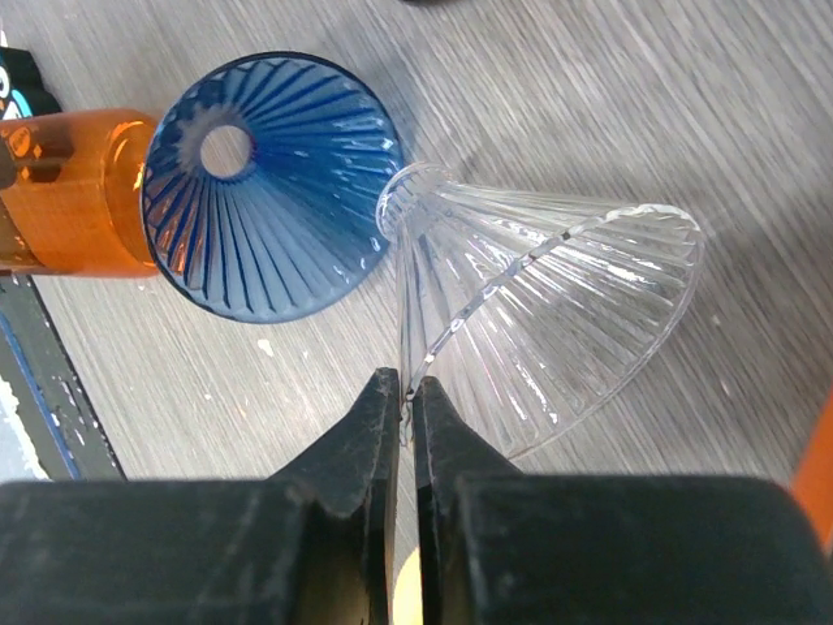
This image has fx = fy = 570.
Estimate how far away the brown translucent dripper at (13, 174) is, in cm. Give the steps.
Physical size ≈ 6.6 cm
Endpoints: (13, 121), (15, 272)
Apparent size = √((15 − 13)² + (272 − 121)²) = 151 px
Depth = focal length × physical size ÷ apparent size = 570 × 6.6 ÷ 151 = 24.9 cm
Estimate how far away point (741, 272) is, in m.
0.166
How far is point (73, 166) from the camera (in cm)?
25.4
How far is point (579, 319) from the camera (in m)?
0.177
